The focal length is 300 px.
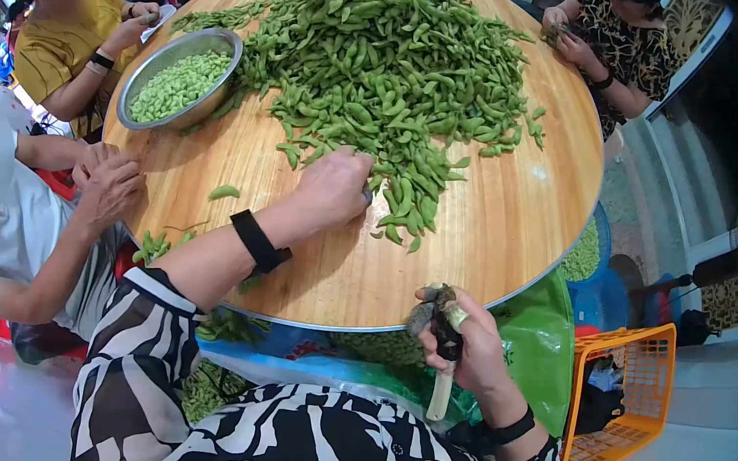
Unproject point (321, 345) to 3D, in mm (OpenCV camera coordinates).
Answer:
(-78, 192, 472)

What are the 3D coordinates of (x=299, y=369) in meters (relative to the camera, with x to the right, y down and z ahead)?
(-0.090, 0.183, 0.359)

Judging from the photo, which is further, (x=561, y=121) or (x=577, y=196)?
(x=561, y=121)

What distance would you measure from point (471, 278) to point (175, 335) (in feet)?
1.151

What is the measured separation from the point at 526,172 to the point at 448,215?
17.3 centimetres

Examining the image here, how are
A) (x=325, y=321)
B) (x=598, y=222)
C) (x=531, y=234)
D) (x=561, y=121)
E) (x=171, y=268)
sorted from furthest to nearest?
(x=598, y=222), (x=561, y=121), (x=531, y=234), (x=325, y=321), (x=171, y=268)

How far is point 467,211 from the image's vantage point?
1.351ft

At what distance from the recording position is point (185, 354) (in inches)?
8.81

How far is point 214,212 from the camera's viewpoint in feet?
1.254

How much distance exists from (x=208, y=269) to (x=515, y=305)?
0.526 metres

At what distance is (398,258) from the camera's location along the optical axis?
0.382m

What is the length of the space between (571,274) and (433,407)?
755mm

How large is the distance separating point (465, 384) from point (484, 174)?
301 millimetres

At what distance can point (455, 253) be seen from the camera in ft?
1.282

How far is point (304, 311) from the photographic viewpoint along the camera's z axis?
0.353m

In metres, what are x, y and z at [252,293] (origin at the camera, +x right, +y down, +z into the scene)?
(-0.147, 0.079, 0.355)

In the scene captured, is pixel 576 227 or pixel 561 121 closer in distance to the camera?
pixel 576 227

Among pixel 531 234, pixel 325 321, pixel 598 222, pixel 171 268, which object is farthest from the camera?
pixel 598 222

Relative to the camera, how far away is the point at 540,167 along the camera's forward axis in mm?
447

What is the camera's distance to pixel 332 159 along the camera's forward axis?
326 mm

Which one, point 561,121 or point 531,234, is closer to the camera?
point 531,234

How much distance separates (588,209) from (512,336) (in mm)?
275

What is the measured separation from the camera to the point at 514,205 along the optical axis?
42.2cm
